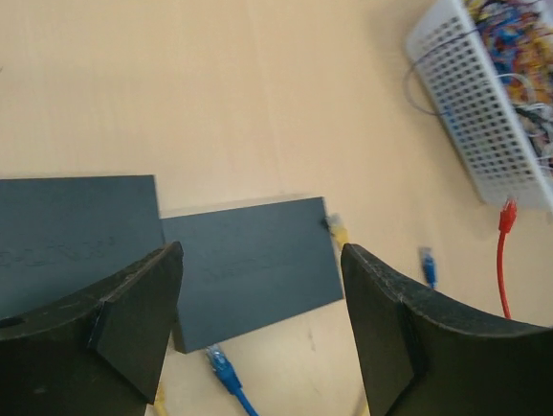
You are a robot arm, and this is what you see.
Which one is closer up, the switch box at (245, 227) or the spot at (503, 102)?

The switch box at (245, 227).

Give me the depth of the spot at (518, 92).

478 mm.

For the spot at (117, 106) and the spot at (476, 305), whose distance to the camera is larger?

The spot at (476, 305).

